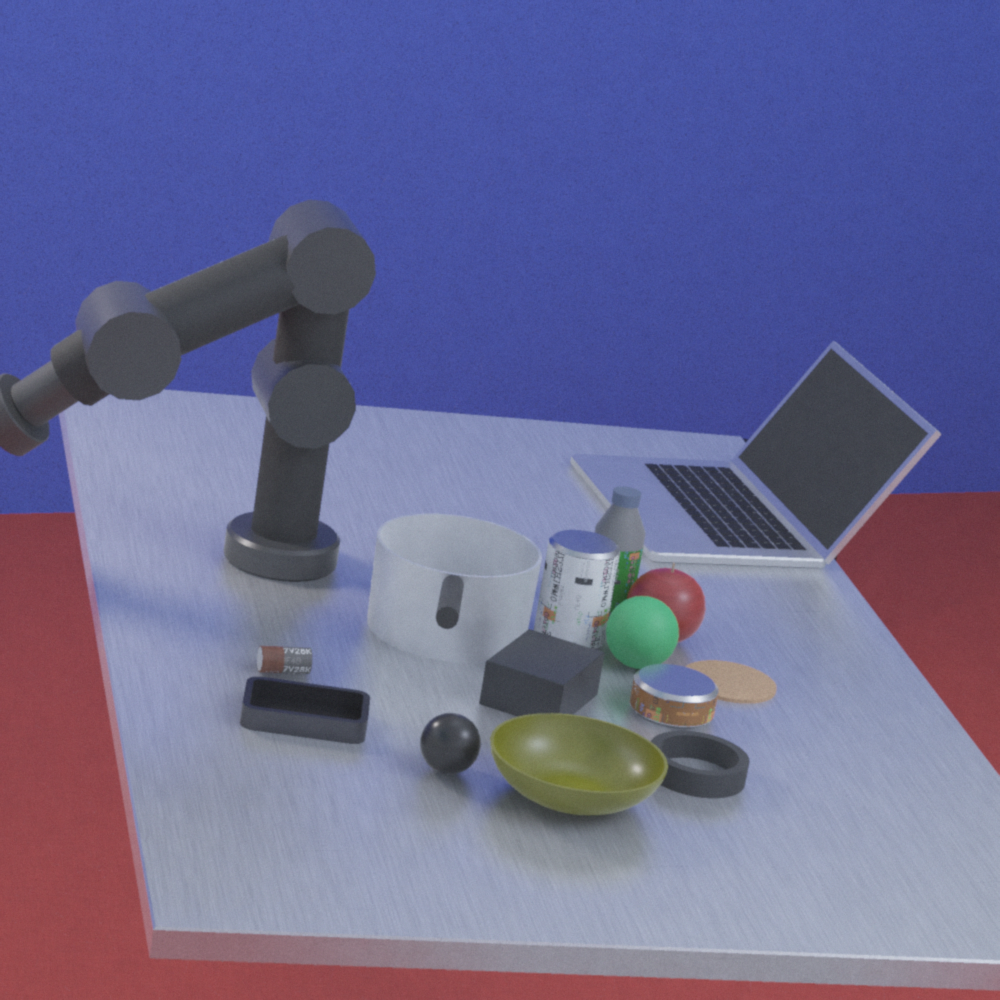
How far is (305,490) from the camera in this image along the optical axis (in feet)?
10.373

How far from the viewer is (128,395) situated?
9.787 ft

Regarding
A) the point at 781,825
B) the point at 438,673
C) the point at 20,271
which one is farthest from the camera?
the point at 20,271

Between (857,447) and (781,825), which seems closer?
(781,825)

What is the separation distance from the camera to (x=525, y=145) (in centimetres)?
554.7

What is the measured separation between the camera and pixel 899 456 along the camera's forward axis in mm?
3450

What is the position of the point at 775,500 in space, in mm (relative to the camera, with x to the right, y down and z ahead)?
(328, 1, 3598)

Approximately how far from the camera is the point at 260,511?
10.426ft

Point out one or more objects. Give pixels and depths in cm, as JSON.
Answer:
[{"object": "laptop", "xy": [778, 476], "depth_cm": 362.3}, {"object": "box", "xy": [541, 676], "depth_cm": 291.5}]

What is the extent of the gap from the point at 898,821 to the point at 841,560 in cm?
298.0

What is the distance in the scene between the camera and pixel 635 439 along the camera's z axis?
3.788 m

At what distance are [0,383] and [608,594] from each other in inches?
25.70

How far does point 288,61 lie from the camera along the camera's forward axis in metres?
5.281

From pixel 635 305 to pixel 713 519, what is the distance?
2300 mm

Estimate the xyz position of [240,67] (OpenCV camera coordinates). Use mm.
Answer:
(-451, -751, 5246)

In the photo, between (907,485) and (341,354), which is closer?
(341,354)

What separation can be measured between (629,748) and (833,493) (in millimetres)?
770

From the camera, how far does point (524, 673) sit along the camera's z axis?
2919 mm
